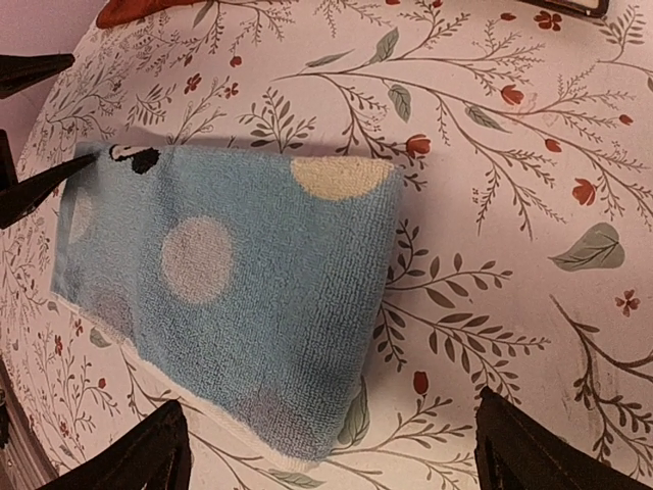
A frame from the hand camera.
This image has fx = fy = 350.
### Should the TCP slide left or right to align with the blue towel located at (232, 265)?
left

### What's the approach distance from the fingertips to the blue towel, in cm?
7

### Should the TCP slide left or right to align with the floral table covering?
right

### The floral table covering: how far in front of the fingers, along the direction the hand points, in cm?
9

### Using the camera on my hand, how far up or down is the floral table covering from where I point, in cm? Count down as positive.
-8

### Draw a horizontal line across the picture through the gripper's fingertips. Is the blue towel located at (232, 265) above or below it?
above

